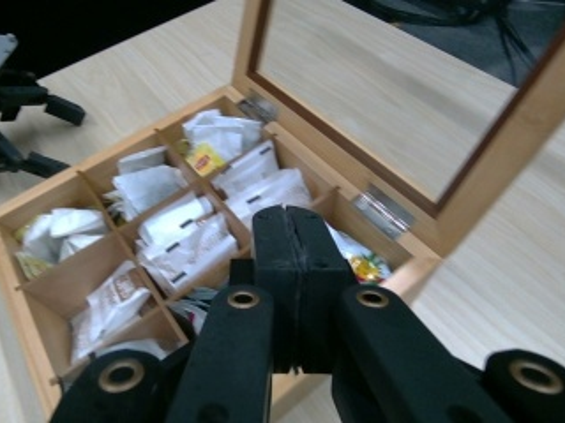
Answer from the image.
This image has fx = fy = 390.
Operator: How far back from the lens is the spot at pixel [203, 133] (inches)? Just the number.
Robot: 12.1
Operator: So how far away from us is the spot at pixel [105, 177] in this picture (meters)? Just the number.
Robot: 0.301
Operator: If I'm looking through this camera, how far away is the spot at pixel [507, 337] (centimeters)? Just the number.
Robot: 28.5
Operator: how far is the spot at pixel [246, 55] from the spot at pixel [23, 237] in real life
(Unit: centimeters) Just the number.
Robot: 22.8
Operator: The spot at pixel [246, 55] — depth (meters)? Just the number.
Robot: 0.315
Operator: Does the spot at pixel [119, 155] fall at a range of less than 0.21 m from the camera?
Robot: nope
